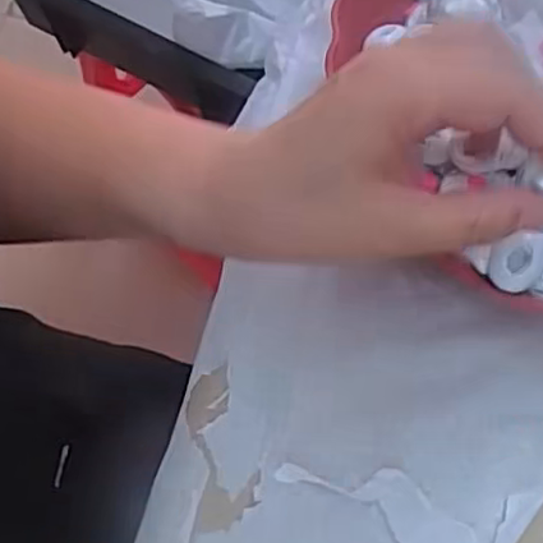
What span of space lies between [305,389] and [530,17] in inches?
7.32

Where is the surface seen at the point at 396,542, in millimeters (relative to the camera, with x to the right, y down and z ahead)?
(50, 109, 308)

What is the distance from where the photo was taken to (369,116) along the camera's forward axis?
24.1cm

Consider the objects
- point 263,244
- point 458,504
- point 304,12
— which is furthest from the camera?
point 304,12

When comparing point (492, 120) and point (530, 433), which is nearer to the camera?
point (492, 120)

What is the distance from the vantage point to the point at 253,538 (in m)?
0.31

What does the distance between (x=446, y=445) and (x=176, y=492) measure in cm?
11.5

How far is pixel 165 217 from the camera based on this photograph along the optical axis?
0.29 meters

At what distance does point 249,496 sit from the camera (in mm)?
319

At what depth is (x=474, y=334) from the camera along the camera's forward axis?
344 mm

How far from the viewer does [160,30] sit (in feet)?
2.09

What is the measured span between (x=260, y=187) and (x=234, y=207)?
0.050 feet

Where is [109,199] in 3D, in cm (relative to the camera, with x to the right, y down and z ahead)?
(-6.1, -2.7, 29.9)

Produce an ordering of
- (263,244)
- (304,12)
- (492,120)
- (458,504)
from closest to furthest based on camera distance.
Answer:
1. (492,120)
2. (263,244)
3. (458,504)
4. (304,12)

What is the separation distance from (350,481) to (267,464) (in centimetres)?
3.5

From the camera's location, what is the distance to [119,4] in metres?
0.64

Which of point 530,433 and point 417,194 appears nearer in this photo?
point 417,194

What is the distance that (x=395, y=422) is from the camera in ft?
1.08

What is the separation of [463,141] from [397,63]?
77mm

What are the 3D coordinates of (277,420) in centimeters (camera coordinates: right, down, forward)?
(0.3, 6.4, 33.2)

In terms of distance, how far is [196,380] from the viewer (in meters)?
0.35

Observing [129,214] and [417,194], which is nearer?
[417,194]

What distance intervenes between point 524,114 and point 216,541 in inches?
7.94
